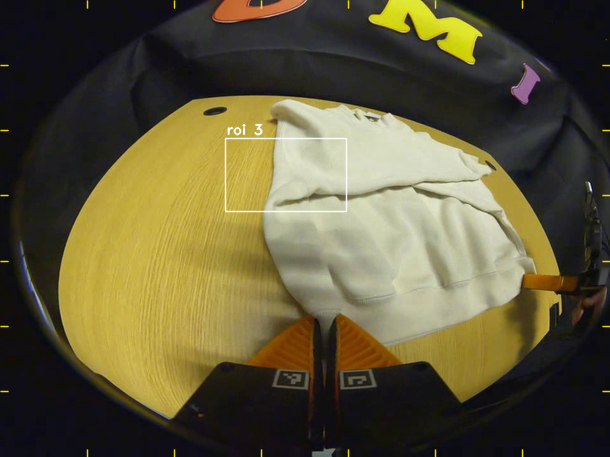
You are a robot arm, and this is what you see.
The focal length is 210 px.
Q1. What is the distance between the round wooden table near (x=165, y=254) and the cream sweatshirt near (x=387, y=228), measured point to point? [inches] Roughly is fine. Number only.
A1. 9

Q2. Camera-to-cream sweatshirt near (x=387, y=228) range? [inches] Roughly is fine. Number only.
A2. 8

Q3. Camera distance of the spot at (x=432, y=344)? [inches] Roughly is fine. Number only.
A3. 5

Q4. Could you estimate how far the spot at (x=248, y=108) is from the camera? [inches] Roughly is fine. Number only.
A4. 14

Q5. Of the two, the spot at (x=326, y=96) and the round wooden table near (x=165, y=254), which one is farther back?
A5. spot at (x=326, y=96)

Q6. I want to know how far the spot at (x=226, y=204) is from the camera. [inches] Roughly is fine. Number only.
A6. 8

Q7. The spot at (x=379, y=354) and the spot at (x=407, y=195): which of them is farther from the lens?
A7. spot at (x=407, y=195)

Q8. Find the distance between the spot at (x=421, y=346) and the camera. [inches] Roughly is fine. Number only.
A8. 5

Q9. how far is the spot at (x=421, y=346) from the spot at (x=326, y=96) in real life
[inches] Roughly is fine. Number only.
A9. 25

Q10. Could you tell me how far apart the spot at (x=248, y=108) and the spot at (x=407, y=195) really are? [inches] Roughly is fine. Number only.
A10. 15

